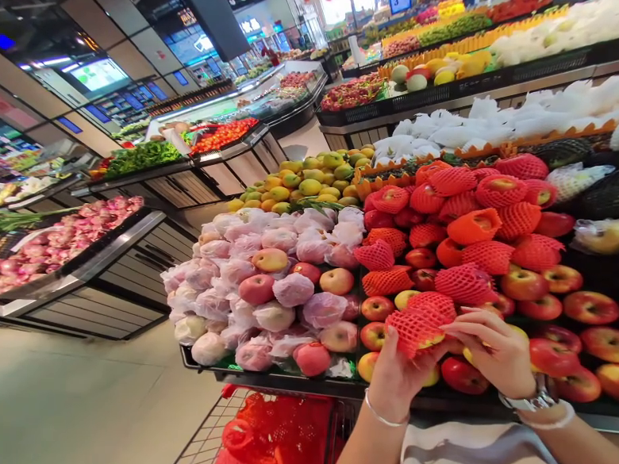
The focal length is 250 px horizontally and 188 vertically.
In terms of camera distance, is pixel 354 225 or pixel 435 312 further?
pixel 354 225

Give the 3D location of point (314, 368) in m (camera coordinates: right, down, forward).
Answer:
(0.010, 0.358, 0.468)

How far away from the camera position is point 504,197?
0.430 metres

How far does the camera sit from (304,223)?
77.2 cm

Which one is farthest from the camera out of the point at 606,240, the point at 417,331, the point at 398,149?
the point at 398,149

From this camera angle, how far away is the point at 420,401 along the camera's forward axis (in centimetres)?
36.9

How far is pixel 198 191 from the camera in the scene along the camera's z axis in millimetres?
3849

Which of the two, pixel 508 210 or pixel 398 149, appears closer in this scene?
pixel 508 210

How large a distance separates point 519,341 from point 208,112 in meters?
6.772

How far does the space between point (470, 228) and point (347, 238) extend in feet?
0.912

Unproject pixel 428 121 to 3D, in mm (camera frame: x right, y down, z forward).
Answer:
(476, -579, 995)

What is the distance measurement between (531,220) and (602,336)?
10.59 inches

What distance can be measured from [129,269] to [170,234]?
486mm

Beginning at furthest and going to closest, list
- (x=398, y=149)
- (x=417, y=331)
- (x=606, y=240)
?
(x=398, y=149), (x=606, y=240), (x=417, y=331)

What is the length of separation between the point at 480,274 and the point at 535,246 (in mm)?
131

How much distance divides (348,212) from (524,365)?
0.523 metres

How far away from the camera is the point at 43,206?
5.860m

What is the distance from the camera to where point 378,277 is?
1.710ft

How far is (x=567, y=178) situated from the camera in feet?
1.438

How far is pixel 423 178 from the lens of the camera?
586 millimetres

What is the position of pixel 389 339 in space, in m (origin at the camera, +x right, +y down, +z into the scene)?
(0.099, 0.175, 0.283)

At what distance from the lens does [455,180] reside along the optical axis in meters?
0.501

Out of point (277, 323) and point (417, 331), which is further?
point (277, 323)
